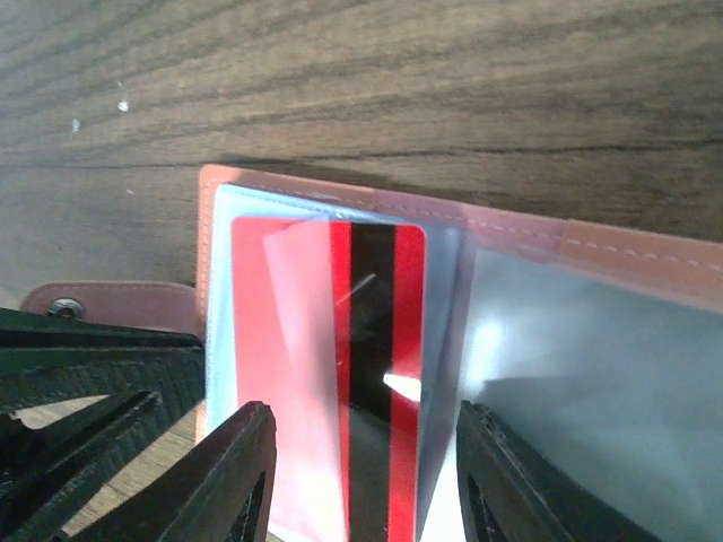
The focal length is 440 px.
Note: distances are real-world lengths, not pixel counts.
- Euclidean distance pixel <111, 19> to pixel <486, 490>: 18.6 centimetres
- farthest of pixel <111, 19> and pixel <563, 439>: pixel <111, 19>
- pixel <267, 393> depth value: 11.8 centimetres
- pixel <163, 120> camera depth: 14.7 centimetres
